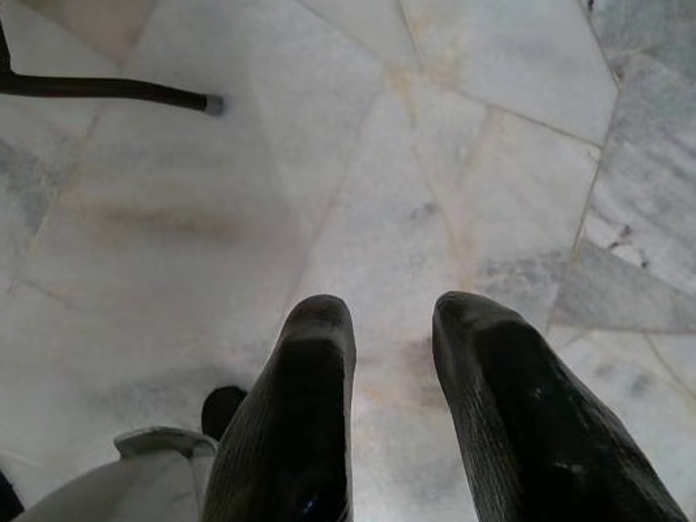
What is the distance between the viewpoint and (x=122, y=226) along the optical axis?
66.9 cm

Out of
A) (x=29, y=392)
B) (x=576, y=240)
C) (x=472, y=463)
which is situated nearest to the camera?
(x=472, y=463)

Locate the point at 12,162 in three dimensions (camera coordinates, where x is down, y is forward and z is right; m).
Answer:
(-0.127, 0.671, -0.432)

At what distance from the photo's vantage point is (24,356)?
2.068 feet

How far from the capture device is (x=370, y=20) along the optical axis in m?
0.754

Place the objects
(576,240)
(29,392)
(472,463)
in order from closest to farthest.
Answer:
(472,463), (29,392), (576,240)

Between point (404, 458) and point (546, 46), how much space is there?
0.611 meters

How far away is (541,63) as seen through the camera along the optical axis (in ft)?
2.521

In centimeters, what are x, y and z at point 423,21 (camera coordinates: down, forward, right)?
(-34.2, 76.3, 10.8)

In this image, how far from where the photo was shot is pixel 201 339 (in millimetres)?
651

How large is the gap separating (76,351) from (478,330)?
670 mm

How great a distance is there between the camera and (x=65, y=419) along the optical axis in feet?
2.038

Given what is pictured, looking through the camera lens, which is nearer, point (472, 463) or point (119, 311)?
point (472, 463)

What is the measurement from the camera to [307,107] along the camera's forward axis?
0.720 metres

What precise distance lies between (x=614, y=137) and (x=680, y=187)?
11.6 centimetres

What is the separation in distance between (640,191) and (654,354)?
0.226 m

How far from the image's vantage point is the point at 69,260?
0.655 m

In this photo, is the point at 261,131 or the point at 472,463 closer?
the point at 472,463

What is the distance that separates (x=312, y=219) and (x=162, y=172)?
0.673 ft

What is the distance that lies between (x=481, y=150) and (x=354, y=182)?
0.182 m

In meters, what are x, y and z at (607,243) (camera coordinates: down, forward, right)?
(-0.024, 0.726, 0.355)

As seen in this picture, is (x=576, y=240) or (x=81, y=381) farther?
(x=576, y=240)

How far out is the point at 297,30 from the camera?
74.1 centimetres
